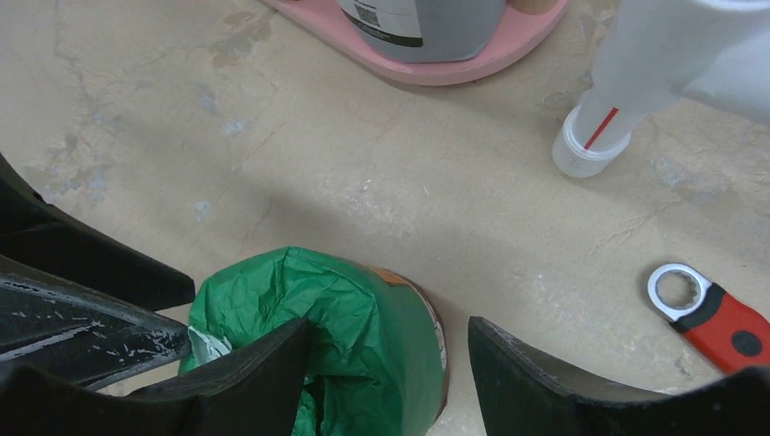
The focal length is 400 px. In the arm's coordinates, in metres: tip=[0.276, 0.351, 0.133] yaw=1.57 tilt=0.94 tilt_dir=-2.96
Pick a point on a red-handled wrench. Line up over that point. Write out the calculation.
Red-handled wrench: at (720, 324)
Spot straight below the gripper: (386, 320)
Error right in the image ~ 0.161 m
Error up in the image ~ -0.009 m
Image right, in the arm's axes = (cos(yaw), sin(yaw)) = (cos(1.57), sin(1.57)) = (0.001, 1.000)
Image up, in the arm's axes = (-sin(yaw), cos(yaw)) = (-1.000, 0.001)
Move = error right * image right + error up * image up = 0.161 * (0.001, 1.000) + (-0.009) * (-1.000, 0.001) = (0.009, 0.161) m
Goal = tip + move = (0.276, 0.351) + (0.009, 0.161) = (0.285, 0.512) m
Length of the move = sqrt(0.009**2 + 0.161**2) = 0.161 m
Already lined up (within 0.02 m)? 0.161 >= 0.02, so no
